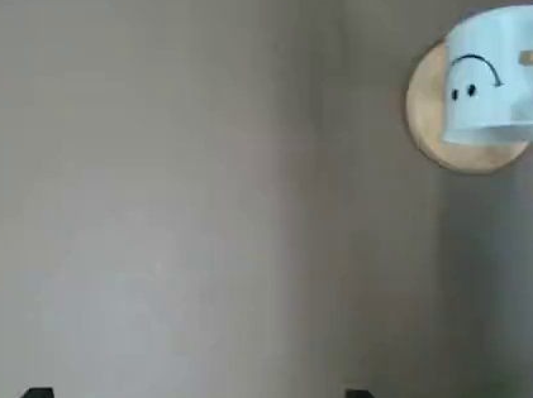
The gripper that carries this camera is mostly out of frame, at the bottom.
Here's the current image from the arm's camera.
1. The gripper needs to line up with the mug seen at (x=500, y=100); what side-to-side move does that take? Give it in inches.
7.9 in to the right.
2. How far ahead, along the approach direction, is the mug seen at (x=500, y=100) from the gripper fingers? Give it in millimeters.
218 mm.
